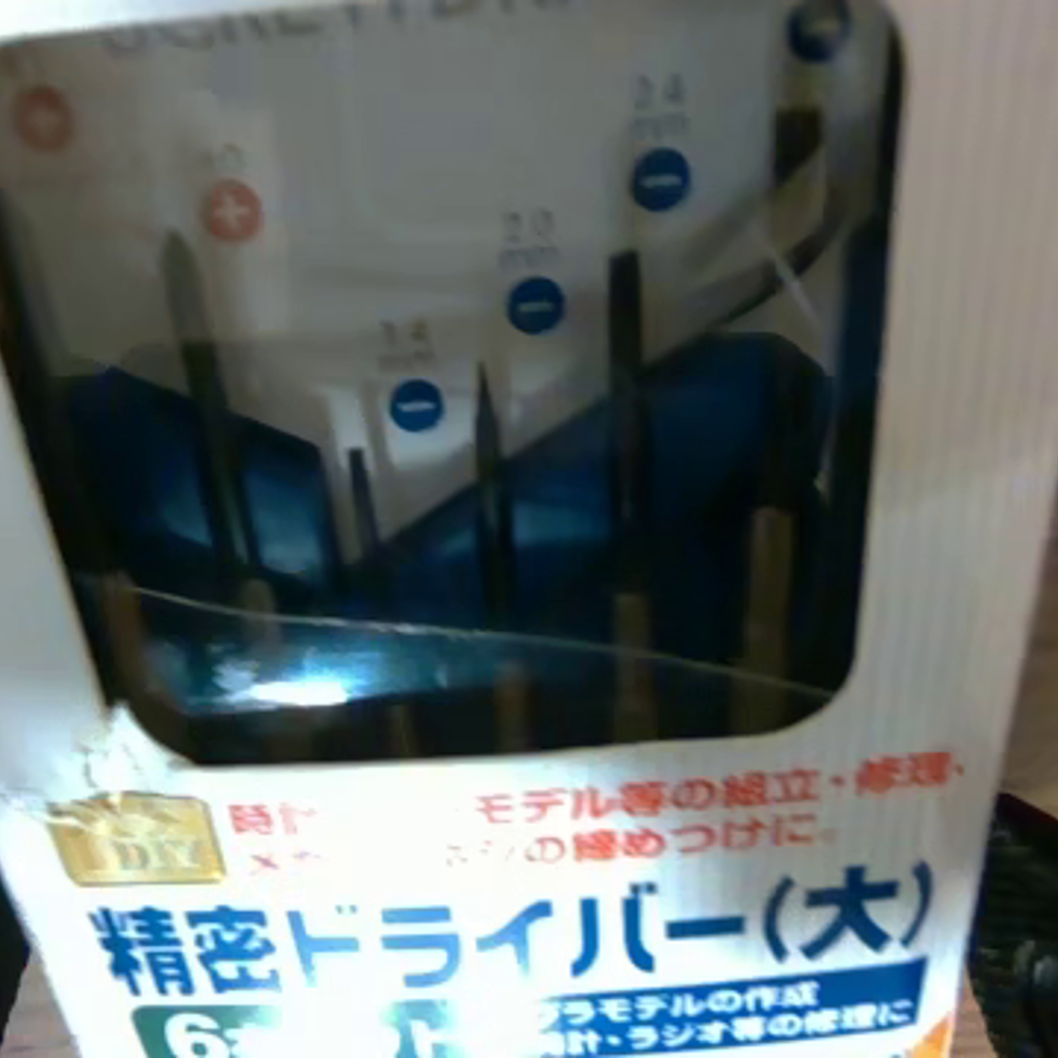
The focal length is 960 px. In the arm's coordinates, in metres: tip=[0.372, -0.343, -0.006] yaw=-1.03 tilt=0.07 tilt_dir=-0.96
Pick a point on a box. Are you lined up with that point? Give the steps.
Box: pixel (333, 321)
Going straight down, the gripper lands at: (483, 875)
Gap right in the image ≈ -0.011 m
Gap up in the image ≈ 0.056 m
Image right, in the arm's axes = (cos(yaw), sin(yaw)) = (cos(-1.03), sin(-1.03)) = (0.515, -0.857)
Image up, in the arm's axes = (-sin(yaw), cos(yaw)) = (0.857, 0.515)
Move = gap right × image right + gap up × image up = -0.011 × (0.515, -0.857) + 0.056 × (0.857, 0.515) = (0.042, 0.038) m
New position = tip + move = (0.372, -0.343) + (0.042, 0.038) = (0.414, -0.305) m
Length of the move = √(0.042² + 0.038²) = 0.057 m
Lined up (within 0.02 m)? 0.057 ≥ 0.02, so no
